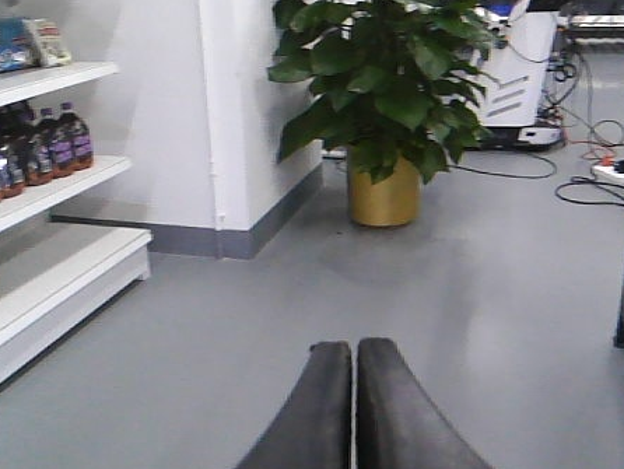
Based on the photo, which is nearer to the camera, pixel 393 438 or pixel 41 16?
pixel 393 438

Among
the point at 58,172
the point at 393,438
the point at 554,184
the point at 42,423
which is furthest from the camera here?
the point at 554,184

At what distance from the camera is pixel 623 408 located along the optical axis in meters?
1.658

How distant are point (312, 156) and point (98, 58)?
1058mm

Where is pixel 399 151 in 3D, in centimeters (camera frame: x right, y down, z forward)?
(32.8, -31.2, 259.1)

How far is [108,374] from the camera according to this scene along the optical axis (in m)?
1.913

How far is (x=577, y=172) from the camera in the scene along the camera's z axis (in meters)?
3.410

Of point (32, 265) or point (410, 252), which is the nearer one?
point (32, 265)

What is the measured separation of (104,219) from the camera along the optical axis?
2.715 metres

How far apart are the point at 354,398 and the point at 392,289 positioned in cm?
220.8

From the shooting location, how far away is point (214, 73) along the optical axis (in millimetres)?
2345

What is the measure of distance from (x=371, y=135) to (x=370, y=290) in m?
0.640

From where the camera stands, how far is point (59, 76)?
204.0 cm

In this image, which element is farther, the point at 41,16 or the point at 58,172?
the point at 41,16

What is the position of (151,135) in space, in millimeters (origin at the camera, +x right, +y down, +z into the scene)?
(-573, -356, 2508)

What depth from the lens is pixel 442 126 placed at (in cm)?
246.0

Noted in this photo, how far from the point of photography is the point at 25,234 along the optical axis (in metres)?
2.442

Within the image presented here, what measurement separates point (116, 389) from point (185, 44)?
1153mm

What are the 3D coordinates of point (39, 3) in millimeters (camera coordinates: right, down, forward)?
(-937, -799, 2441)

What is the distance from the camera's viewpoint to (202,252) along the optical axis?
2638 mm

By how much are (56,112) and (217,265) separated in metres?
0.755

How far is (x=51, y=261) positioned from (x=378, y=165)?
1.159m

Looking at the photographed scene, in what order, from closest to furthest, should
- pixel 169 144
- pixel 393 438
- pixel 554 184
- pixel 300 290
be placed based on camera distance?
pixel 393 438 → pixel 300 290 → pixel 169 144 → pixel 554 184
